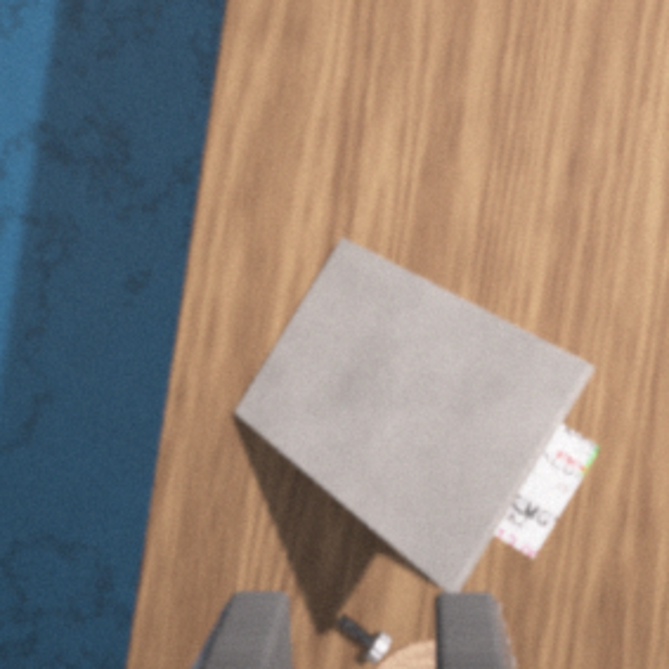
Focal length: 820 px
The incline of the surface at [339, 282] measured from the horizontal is 41 degrees.
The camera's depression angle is 87 degrees.
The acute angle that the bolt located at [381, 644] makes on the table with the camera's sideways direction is 38 degrees.
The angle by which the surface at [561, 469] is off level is 0 degrees.
